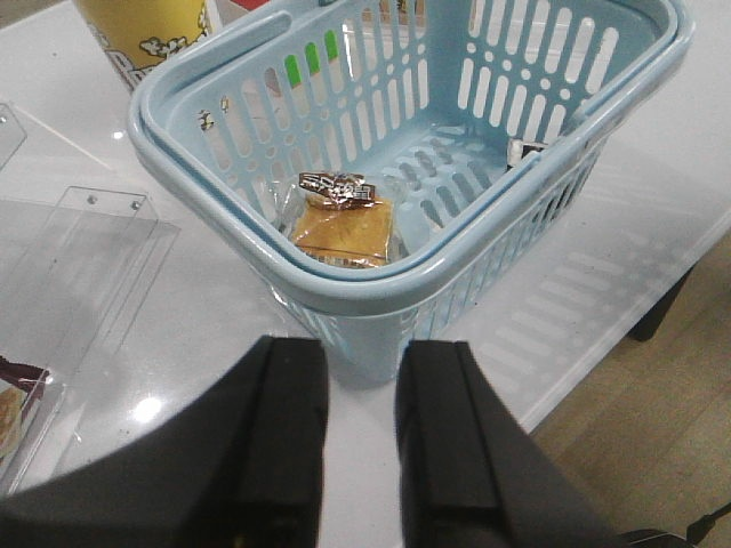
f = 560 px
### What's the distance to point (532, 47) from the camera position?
52.6 cm.

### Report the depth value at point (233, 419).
8.1 cm.

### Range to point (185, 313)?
46.6 cm.

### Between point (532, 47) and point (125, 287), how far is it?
42.8 cm.

